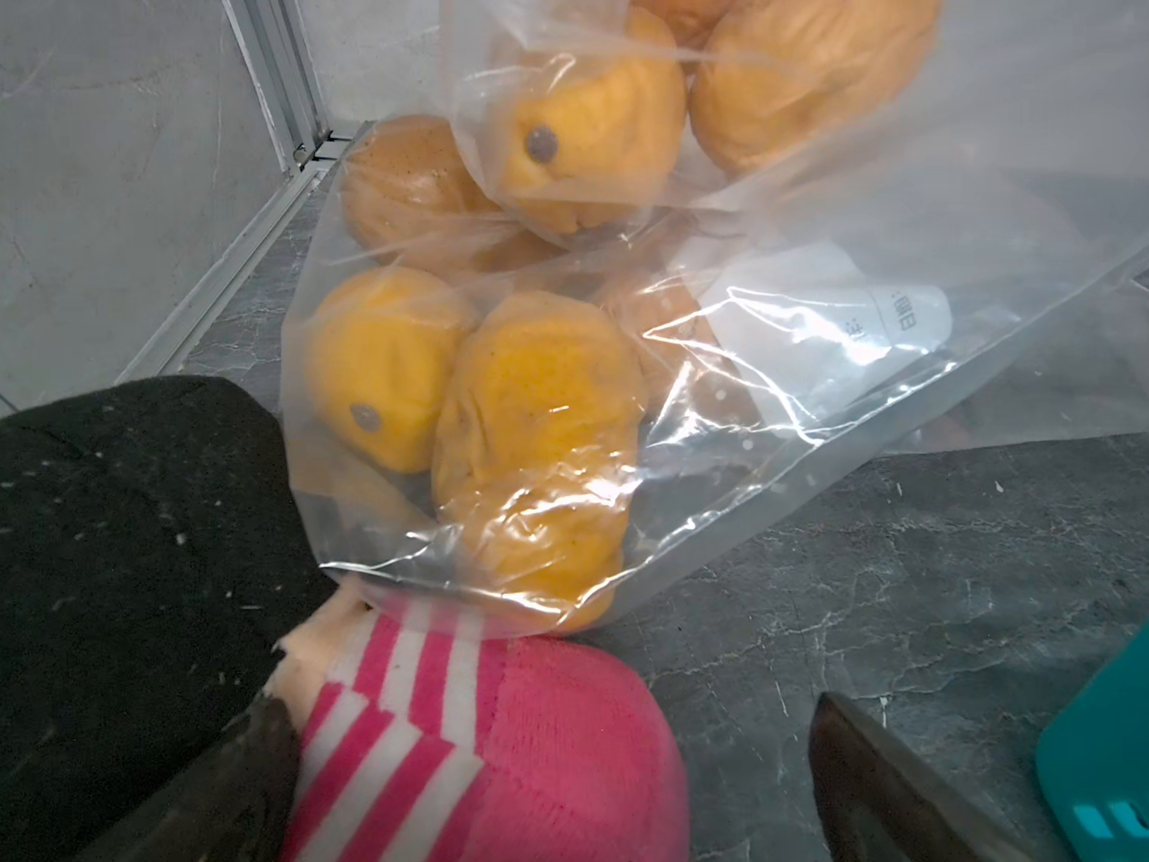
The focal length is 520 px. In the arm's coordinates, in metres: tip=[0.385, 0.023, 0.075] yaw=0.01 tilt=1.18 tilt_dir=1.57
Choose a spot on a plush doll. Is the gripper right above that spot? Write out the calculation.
Plush doll: at (14, 601)
Spot straight below the gripper: (550, 796)
Offset right in the image ≈ -0.075 m
Offset up in the image ≈ 0.007 m
Image right, in the arm's axes = (cos(yaw), sin(yaw)) = (cos(0.01), sin(0.01)) = (1.000, 0.010)
Image up, in the arm's axes = (-sin(yaw), cos(yaw)) = (-0.010, 1.000)
Move = offset right * image right + offset up * image up = -0.075 * (1.000, 0.010) + 0.007 * (-0.010, 1.000) = (-0.075, 0.006) m
Goal = tip + move = (0.385, 0.023) + (-0.075, 0.006) = (0.310, 0.029) m
Length of the move = sqrt((-0.075)^2 + 0.006^2) = 0.075 m
Lined up (within 0.02 m)? 0.075 >= 0.02, so no
